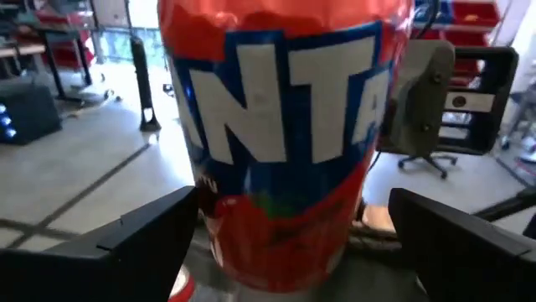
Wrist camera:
From where the picture was taken, the red soda can near x=283, y=64 is about 61 millimeters away.
The sideways and vertical offset from the gripper's axis to the red soda can near x=283, y=64 is 7 millimeters left and 53 millimeters up.
